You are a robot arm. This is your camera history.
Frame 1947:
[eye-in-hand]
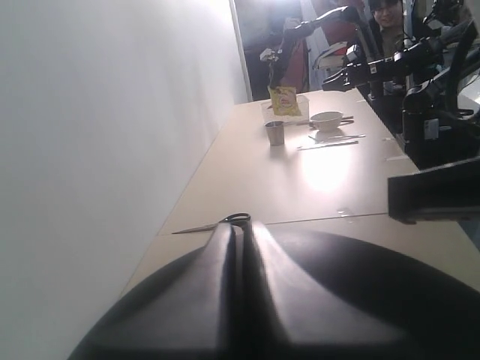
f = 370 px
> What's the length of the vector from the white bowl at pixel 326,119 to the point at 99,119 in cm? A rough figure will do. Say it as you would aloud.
Ninety-two centimetres
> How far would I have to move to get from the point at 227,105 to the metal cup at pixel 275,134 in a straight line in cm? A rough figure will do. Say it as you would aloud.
Thirty-nine centimetres
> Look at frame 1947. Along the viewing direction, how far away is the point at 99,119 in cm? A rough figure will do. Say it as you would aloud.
Sixty-seven centimetres
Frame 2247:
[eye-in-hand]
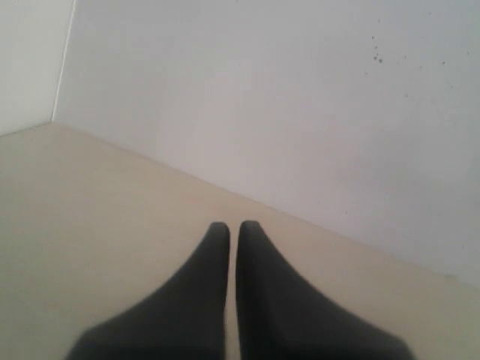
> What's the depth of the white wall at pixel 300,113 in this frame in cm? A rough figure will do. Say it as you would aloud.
Sixty-five centimetres
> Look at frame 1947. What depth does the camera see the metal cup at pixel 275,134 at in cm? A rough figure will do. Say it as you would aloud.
One hundred twenty-eight centimetres
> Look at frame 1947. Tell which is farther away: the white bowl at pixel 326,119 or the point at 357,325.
The white bowl at pixel 326,119
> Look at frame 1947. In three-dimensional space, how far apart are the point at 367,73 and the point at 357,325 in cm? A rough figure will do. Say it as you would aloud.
One hundred thirteen centimetres
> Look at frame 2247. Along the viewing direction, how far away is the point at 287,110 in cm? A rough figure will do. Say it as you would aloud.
Sixty-five centimetres
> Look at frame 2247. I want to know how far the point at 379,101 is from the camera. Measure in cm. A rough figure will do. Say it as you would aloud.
Sixty-two centimetres
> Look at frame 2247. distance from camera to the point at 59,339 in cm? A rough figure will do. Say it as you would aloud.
Thirty-three centimetres
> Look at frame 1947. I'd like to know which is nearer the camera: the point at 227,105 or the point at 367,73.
The point at 367,73
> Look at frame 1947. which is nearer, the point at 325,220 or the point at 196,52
The point at 325,220
